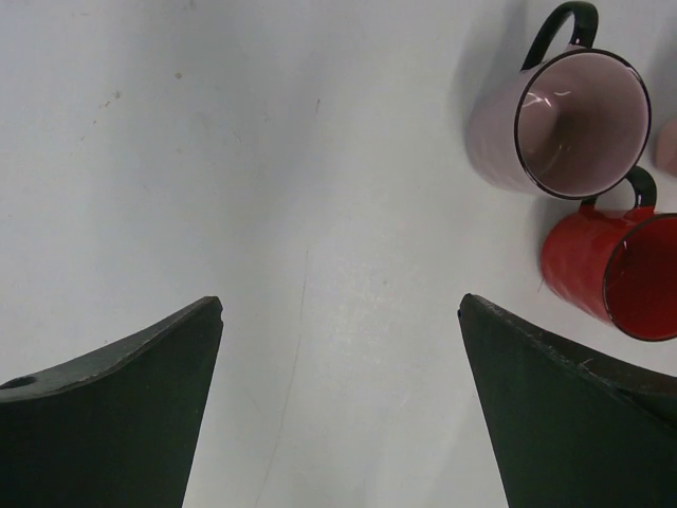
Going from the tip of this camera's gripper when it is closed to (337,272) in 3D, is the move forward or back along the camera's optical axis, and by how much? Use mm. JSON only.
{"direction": "forward", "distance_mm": 189}

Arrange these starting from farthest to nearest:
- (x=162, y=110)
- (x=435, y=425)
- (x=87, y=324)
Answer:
1. (x=435, y=425)
2. (x=87, y=324)
3. (x=162, y=110)

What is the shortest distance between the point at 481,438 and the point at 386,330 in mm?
142

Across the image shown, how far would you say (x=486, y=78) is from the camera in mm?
321

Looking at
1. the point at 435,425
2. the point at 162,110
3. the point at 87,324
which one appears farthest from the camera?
the point at 435,425

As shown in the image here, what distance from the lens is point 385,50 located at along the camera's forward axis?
311 mm

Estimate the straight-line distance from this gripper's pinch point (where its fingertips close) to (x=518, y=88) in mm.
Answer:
196

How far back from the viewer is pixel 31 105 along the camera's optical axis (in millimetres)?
297

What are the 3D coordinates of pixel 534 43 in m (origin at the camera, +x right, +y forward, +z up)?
(0.137, 0.293, 0.152)

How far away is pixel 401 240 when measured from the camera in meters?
0.339

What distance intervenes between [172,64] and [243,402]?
274 millimetres

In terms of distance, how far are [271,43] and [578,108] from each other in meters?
0.231

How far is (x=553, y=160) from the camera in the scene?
1.071ft

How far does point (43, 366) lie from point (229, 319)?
15.5 cm

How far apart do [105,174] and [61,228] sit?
54 millimetres

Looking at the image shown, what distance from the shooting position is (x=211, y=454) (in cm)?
36.0

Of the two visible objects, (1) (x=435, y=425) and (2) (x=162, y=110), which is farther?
(1) (x=435, y=425)

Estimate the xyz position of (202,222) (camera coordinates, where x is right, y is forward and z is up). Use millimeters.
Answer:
(-110, 323, 27)

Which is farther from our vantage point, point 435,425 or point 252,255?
point 435,425

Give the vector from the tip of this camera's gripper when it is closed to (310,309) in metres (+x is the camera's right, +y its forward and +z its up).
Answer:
(-0.026, 0.193, -0.027)

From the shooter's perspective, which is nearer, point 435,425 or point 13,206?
point 13,206

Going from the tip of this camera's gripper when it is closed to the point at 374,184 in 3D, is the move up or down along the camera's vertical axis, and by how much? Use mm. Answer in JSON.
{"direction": "up", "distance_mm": 74}

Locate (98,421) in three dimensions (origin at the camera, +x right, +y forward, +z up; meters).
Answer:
(-0.045, 0.076, -0.030)

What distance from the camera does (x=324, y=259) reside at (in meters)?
0.336

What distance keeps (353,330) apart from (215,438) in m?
0.154

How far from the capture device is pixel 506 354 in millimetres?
109

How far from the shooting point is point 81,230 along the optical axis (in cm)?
31.6
